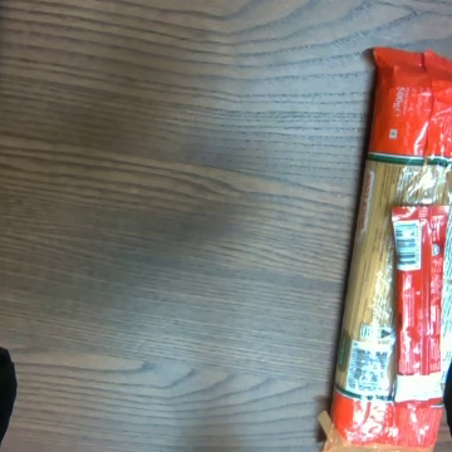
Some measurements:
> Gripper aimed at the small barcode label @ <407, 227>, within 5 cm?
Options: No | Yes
No
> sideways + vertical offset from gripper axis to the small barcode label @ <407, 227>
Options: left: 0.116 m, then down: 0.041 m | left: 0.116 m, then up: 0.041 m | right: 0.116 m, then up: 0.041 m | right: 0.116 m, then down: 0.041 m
right: 0.116 m, then down: 0.041 m
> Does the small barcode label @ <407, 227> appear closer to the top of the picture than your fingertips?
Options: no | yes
yes
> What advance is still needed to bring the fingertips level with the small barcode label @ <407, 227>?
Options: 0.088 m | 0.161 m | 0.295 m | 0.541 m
0.161 m
